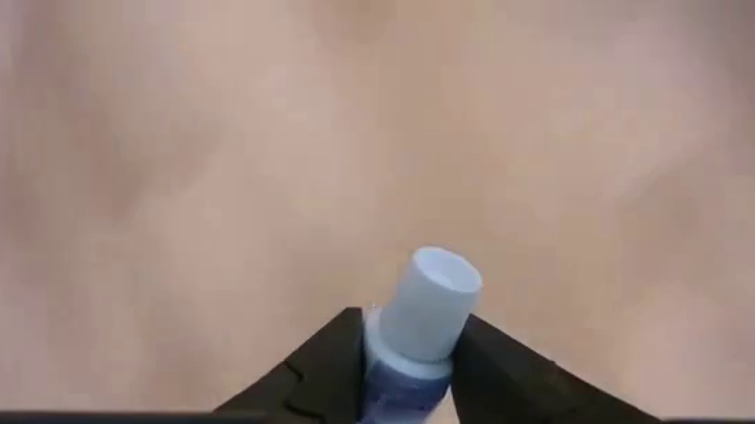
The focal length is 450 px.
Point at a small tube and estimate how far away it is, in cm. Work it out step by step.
Pixel: (412, 327)
Opposite edges: (365, 360), (447, 387)
Size in pixels = √((447 - 365)² + (387 - 360)²) = 86 px
True size ≈ 1.7 cm
Depth = focal length × true size / size in pixels = 450 × 1.7 / 86 = 8.9 cm
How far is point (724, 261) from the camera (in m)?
0.166
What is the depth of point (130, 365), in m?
0.174
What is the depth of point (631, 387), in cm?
16.8
